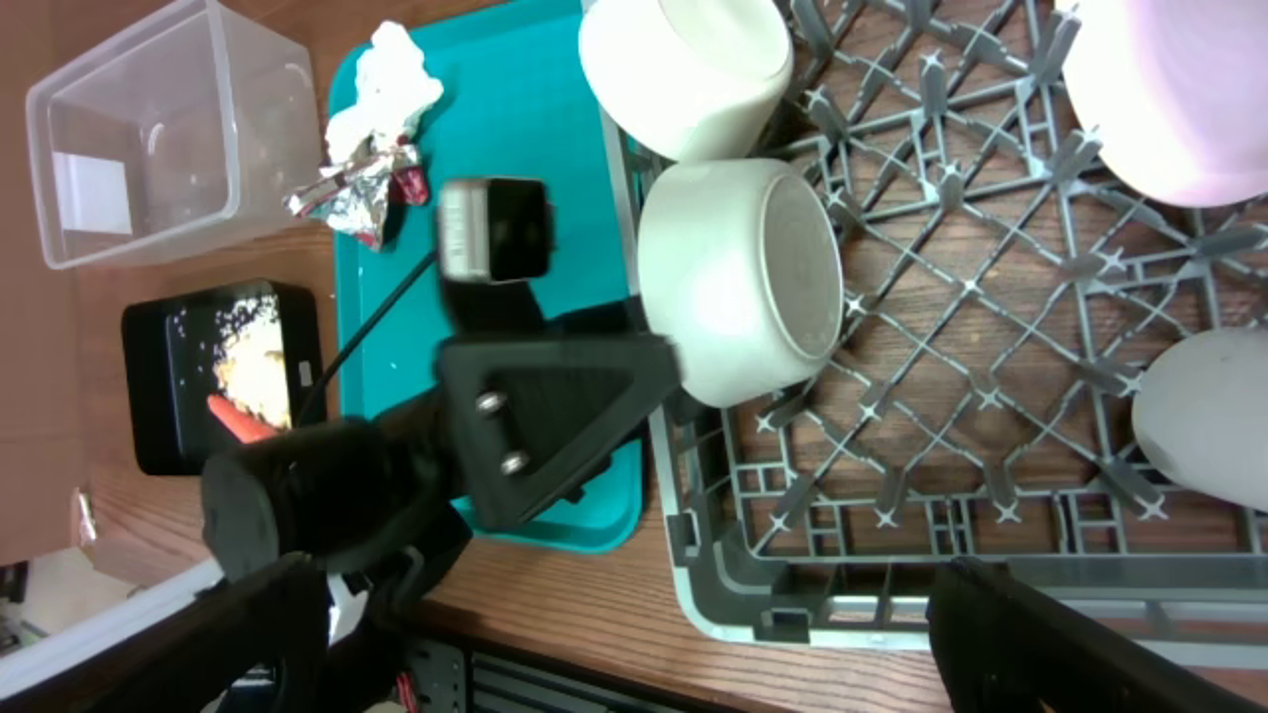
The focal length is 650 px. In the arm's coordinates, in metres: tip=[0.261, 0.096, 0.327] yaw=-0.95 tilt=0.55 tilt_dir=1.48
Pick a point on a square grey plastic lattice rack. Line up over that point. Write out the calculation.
Square grey plastic lattice rack: at (948, 452)
Where the gripper would land: (858, 375)
Offset right in the image: about 0.051 m
Offset up in the image: about -0.042 m
Image right, in the arm's axes = (cos(yaw), sin(yaw)) = (cos(-0.95), sin(-0.95)) = (0.582, -0.813)
Image up, in the arm's axes = (-sin(yaw), cos(yaw)) = (0.813, 0.582)
Move = offset right * image right + offset up * image up = 0.051 * (0.582, -0.813) + (-0.042) * (0.813, 0.582) = (-0.004, -0.066) m
Target = tip + move = (0.261, 0.096) + (-0.004, -0.066) = (0.257, 0.030) m
Length of the move = sqrt((-0.004)^2 + (-0.066)^2) = 0.066 m
Lined up to begin with (within 0.02 m)? 0.066 >= 0.02, so no
